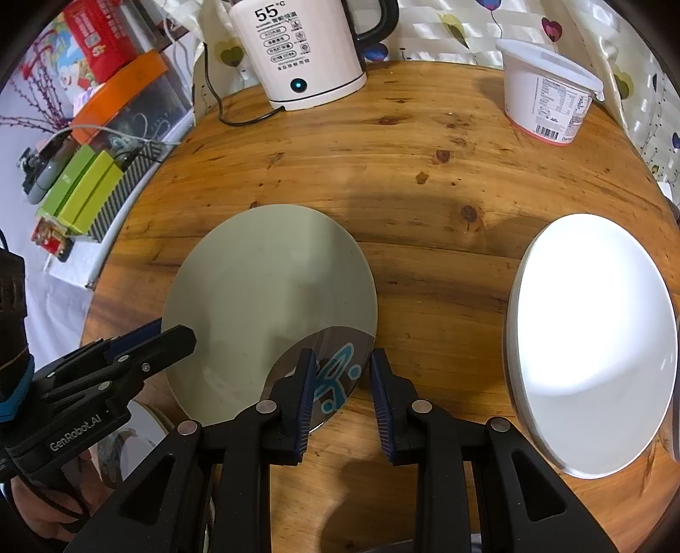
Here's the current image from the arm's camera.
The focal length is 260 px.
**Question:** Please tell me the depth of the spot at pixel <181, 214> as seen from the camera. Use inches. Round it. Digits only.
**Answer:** 10

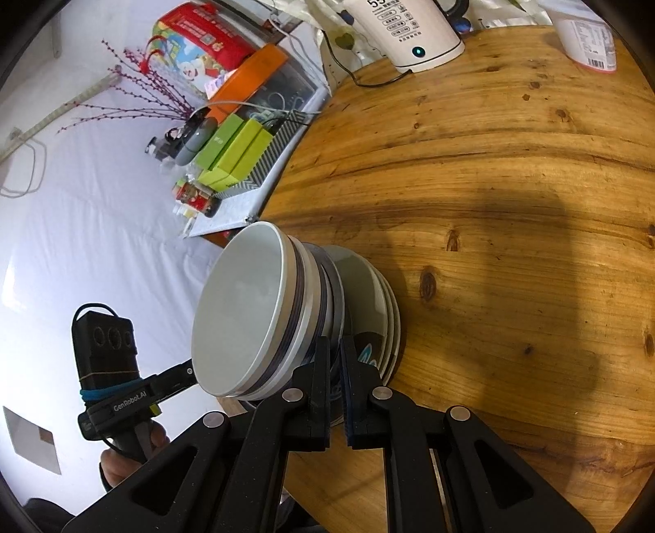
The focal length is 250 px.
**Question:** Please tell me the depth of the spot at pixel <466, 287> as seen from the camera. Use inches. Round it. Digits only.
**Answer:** 6

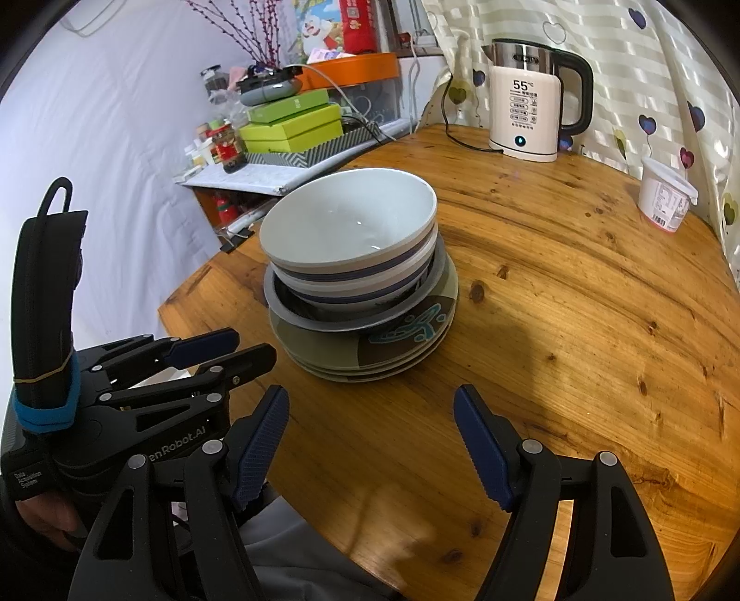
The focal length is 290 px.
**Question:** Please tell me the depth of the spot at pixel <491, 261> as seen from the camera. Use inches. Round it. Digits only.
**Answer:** 10

